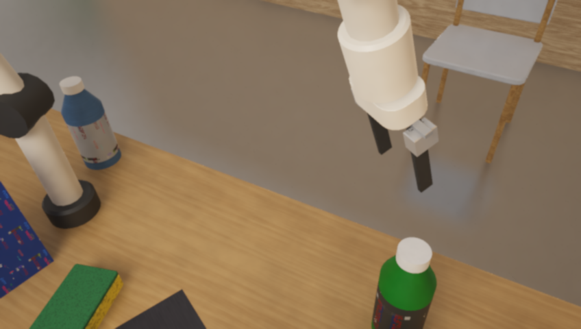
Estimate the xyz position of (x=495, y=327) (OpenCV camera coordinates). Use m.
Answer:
(0.226, 0.180, 0.473)

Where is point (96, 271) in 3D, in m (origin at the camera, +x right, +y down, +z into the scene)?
(-0.232, 0.129, 0.516)

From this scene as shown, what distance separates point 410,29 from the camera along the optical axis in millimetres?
330

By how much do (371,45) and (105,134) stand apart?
49.5 centimetres

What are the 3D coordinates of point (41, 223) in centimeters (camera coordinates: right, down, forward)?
(-35.6, 8.5, 61.5)

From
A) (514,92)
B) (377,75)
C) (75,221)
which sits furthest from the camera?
(514,92)

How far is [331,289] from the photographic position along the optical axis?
0.517 metres

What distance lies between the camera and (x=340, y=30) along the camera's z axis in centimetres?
34.5

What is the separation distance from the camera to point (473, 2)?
2.068 meters

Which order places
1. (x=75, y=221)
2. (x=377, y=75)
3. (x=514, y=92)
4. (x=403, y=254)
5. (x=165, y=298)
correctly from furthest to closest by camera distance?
1. (x=514, y=92)
2. (x=75, y=221)
3. (x=165, y=298)
4. (x=403, y=254)
5. (x=377, y=75)

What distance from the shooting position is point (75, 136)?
25.81 inches

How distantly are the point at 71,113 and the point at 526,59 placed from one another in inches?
74.39

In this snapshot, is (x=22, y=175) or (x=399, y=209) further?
(x=399, y=209)

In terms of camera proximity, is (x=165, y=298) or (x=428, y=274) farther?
(x=165, y=298)

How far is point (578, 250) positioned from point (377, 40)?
5.807 feet

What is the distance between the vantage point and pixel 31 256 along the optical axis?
0.535m

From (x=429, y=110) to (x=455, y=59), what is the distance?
1.762 ft

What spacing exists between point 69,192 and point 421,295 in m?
0.468

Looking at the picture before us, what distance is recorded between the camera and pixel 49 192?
0.575m

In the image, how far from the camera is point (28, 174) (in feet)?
2.285

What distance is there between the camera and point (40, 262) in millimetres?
549

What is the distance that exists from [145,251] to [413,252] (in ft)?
1.171

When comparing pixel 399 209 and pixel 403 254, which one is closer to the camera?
pixel 403 254
